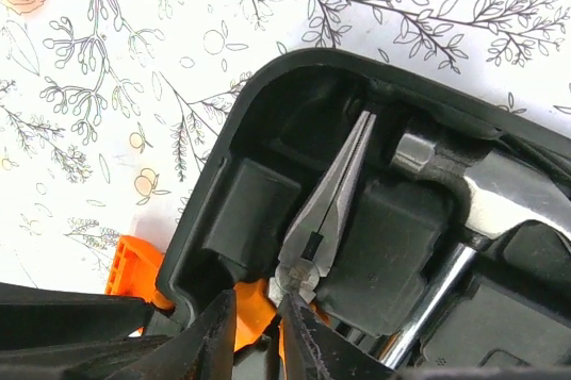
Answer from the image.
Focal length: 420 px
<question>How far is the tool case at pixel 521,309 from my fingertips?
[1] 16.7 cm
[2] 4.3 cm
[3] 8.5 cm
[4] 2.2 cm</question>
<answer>[3]</answer>
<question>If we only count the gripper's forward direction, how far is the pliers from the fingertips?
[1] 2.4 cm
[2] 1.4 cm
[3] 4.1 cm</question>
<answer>[2]</answer>
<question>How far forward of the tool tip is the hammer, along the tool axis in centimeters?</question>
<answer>1.1 cm.</answer>
